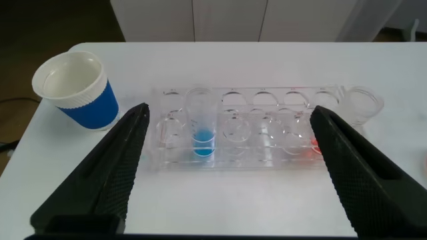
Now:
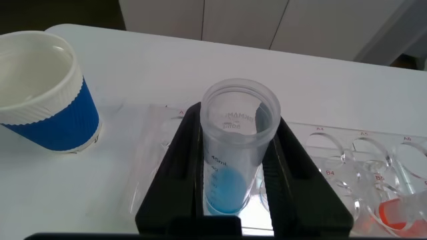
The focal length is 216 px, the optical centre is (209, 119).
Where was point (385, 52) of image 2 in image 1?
[366, 28]
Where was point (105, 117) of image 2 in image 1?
[122, 105]
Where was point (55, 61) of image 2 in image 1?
[88, 68]
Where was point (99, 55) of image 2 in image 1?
[111, 63]
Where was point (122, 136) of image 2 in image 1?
hidden
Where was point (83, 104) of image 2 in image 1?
[108, 94]
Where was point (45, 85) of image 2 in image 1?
[83, 85]
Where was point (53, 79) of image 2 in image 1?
[88, 80]
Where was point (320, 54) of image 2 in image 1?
[305, 38]
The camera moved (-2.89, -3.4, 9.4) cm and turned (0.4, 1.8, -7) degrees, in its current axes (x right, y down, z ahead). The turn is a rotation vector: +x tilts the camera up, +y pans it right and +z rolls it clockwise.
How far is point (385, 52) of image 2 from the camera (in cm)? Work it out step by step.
Match in image 1: (366, 28)
Lens distortion: small
With the camera's turn undone = (366, 28) rotated by (-0.4, -1.8, 7) degrees = (365, 51)
Disparity in x = 365 - 385 = -20 px
Pixels from centre = 365 - 209 = 156 px
Depth = (focal length × move right - pixels from centre × move ahead) / disparity = (216 × (-2.89) - 156 × 9.4) / (-20) = (-624.24 - 1466.4) / (-20) = -2090.64 / (-20) = 104.5 cm
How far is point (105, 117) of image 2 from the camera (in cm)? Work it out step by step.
Match in image 1: (122, 105)
Lens distortion: small
With the camera's turn undone = (122, 105) rotated by (-0.4, -1.8, 7) degrees = (116, 95)
Disparity in y = 95 - 117 = -22 px
Pixels from centre = 95 - 119 = -24 px
Depth = (focal length × move down - pixels from centre × move ahead) / disparity = (216 × (-3.4) - (-24) × 9.4) / (-22) = (-734.4 - (-225.6)) / (-22) = -508.8 / (-22) = 23.1 cm
